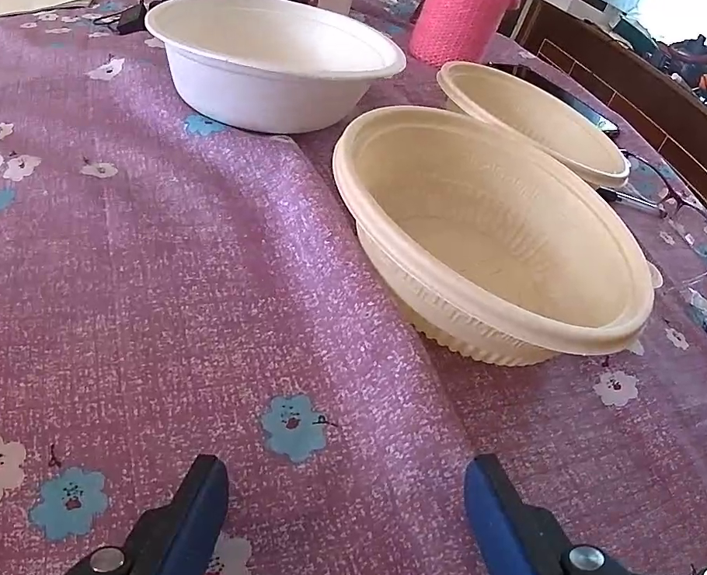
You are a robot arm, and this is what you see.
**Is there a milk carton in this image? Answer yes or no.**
no

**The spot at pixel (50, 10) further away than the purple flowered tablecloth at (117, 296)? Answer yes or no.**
yes

